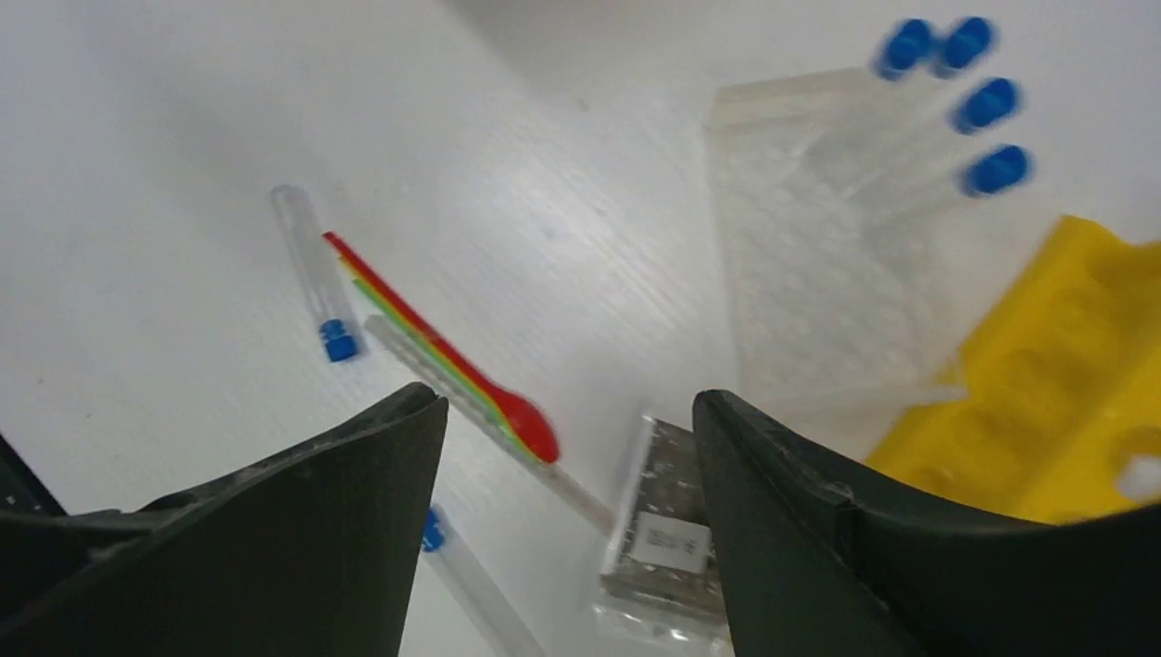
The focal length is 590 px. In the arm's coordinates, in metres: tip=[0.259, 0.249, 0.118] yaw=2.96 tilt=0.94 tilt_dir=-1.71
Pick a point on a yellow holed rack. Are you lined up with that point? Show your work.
Yellow holed rack: at (1034, 451)
Spot straight below the gripper: (583, 384)
Gap right in the picture ≈ 0.181 m
Gap up in the picture ≈ -0.025 m
Picture right, in the arm's axes = (cos(yaw), sin(yaw)) = (cos(2.96), sin(2.96)) = (-0.984, 0.181)
Picture up, in the arm's axes = (-sin(yaw), cos(yaw)) = (-0.181, -0.984)
Move = gap right * picture right + gap up * picture up = 0.181 * (-0.984, 0.181) + (-0.025) * (-0.181, -0.984) = (-0.174, 0.057) m
Target = tip + move = (0.259, 0.249) + (-0.174, 0.057) = (0.085, 0.306) m
Distance to move = sqrt((-0.174)^2 + 0.057^2) = 0.183 m
Lined up (within 0.02 m)? 0.183 >= 0.02, so no
